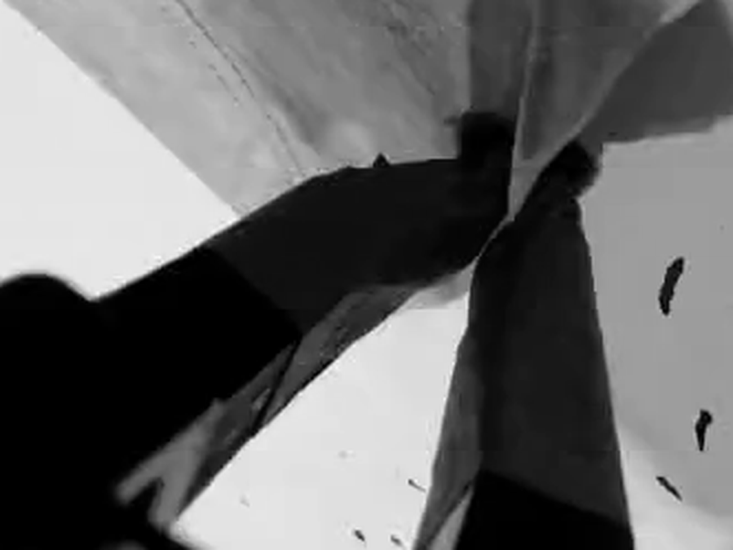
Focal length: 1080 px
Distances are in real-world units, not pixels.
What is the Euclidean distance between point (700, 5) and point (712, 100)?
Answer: About 1.4 centimetres apart.
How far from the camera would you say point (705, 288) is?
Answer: It's about 16.2 centimetres away.
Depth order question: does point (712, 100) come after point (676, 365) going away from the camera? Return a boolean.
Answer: false
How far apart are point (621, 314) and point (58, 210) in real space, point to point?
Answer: Around 10.8 centimetres.
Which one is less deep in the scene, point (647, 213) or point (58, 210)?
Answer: Should be point (647, 213).
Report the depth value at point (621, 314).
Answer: Maybe 17.2 centimetres.
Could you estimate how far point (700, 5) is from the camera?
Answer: Around 13.0 centimetres.
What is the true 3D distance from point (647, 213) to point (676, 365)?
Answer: Straight line: 3.3 centimetres.
